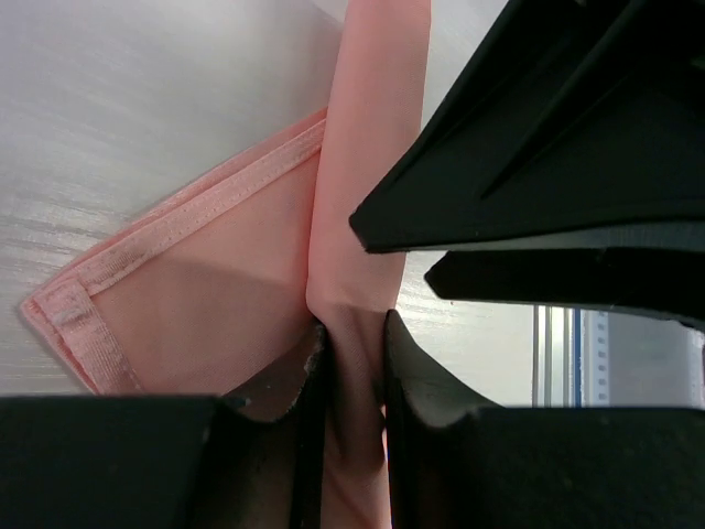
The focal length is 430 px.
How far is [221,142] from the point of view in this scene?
13.3 cm

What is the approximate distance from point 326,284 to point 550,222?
2.79 inches

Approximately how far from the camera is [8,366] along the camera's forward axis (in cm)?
9.3

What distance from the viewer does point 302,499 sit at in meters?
0.072

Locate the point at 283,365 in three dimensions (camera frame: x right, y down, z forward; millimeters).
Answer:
(-17, 23, 98)

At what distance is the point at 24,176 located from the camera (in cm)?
9.8

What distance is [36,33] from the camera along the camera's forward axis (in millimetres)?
102

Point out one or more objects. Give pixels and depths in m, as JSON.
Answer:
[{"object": "roll", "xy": [369, 165], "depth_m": 0.142}]

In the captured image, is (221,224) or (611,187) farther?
(221,224)

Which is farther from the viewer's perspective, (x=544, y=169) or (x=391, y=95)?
(x=391, y=95)

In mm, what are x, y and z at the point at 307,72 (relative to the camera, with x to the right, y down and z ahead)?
(-19, -72, 159)

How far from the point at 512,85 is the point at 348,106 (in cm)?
6.0

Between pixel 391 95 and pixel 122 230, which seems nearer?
pixel 122 230

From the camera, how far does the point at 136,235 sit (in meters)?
0.112

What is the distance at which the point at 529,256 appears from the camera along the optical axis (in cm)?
14.7

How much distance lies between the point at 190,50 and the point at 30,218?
0.218 feet

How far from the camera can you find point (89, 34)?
109 mm

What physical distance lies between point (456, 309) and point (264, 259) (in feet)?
0.370
